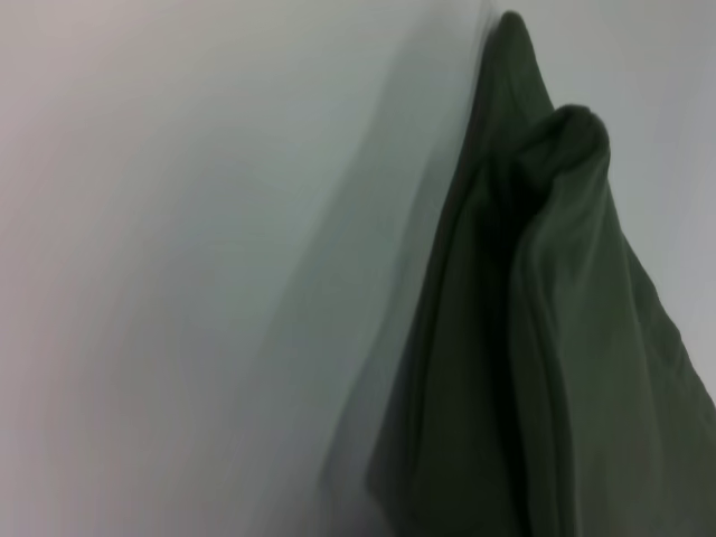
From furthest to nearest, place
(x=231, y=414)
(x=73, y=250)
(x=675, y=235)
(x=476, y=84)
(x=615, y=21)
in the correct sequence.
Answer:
(x=675, y=235), (x=615, y=21), (x=476, y=84), (x=231, y=414), (x=73, y=250)

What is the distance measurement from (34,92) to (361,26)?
0.100m

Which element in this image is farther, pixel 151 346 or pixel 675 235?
pixel 675 235

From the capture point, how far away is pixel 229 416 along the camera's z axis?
149mm

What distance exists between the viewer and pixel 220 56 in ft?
0.499

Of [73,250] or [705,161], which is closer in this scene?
[73,250]

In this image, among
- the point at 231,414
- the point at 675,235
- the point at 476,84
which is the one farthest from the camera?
the point at 675,235

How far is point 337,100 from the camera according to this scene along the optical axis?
7.17 inches

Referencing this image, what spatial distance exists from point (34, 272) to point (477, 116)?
0.159m

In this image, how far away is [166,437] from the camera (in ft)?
0.449

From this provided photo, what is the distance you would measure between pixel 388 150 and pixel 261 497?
0.102 m

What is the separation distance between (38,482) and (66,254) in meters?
0.040

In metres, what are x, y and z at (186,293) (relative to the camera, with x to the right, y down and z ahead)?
(-0.034, 0.004, 0.142)

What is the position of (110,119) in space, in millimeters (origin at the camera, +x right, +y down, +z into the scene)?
(-46, -29, 130)

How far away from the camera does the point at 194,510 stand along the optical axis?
141mm

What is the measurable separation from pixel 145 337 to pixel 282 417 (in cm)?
4.2

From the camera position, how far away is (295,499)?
163 mm

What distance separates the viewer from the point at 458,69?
23.1 centimetres

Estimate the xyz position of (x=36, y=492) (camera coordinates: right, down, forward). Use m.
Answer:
(-0.053, 0.038, 0.117)

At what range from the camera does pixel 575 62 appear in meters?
0.306

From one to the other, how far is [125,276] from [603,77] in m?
0.280

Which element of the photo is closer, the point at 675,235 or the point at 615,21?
the point at 615,21

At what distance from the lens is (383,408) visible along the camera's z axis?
19.1 cm
